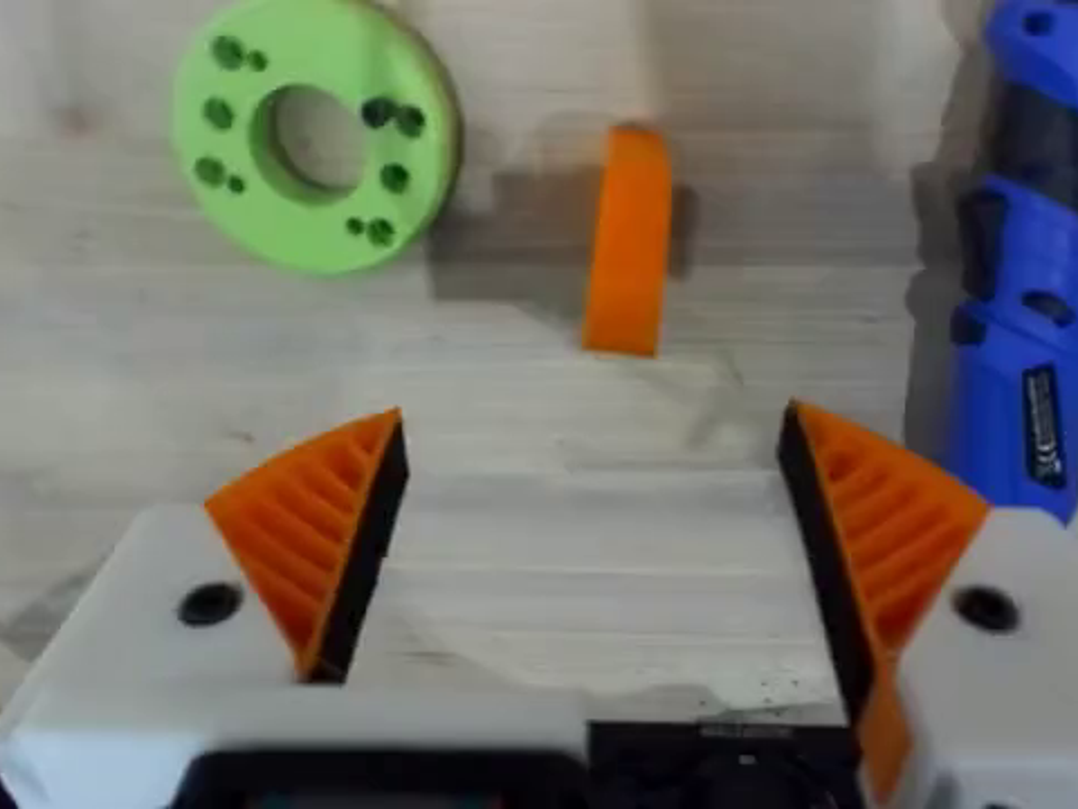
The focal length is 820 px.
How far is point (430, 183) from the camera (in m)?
0.266
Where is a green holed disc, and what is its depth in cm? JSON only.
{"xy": [277, 46], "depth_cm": 24.8}
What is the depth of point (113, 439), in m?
0.346
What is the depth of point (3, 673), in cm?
42.2
